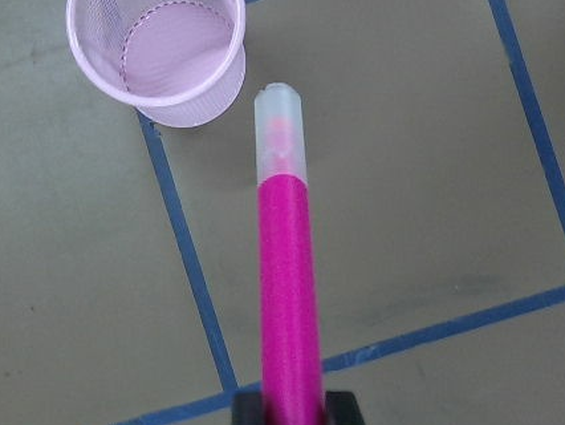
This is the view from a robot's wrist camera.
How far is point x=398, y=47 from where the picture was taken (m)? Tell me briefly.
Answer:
I'd estimate 0.403 metres.
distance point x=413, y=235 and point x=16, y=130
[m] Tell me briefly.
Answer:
About 0.269 metres apart.
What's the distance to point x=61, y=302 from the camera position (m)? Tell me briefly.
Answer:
0.400 metres.
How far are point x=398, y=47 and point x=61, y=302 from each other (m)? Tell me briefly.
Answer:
Straight line: 0.276 metres.
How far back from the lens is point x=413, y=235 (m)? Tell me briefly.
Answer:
0.403 metres, roughly.
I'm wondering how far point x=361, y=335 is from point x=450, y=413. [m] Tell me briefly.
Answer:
Close to 0.075 metres.
